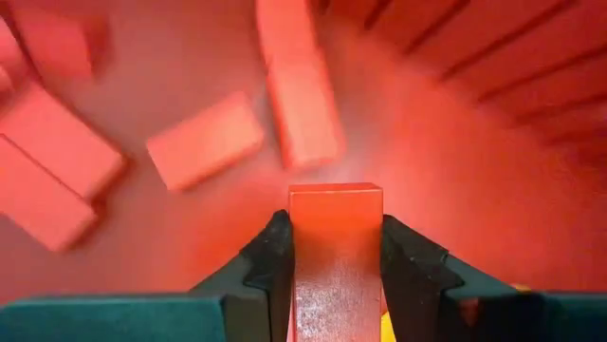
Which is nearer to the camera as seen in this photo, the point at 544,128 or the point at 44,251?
the point at 44,251

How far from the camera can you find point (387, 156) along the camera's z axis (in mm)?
216

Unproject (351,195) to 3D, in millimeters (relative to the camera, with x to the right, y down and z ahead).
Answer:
(13, 6, 91)

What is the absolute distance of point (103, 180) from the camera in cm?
16.9

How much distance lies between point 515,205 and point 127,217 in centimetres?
27.1

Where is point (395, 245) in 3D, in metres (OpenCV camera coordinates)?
(0.023, 0.019, 0.080)

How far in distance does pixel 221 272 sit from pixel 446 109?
0.213 metres

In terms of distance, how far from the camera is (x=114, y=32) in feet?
0.618

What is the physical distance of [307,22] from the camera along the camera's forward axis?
0.601ft

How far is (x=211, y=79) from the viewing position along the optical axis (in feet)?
0.648

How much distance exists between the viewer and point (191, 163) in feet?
0.587

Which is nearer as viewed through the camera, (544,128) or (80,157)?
(80,157)

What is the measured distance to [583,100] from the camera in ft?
0.601

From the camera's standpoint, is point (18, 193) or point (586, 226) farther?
point (586, 226)

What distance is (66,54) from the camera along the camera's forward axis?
0.176 meters

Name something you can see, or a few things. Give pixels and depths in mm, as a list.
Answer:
- red block (338, 248): 92 mm

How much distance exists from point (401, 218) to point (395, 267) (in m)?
0.143

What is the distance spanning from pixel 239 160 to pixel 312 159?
1.97 inches
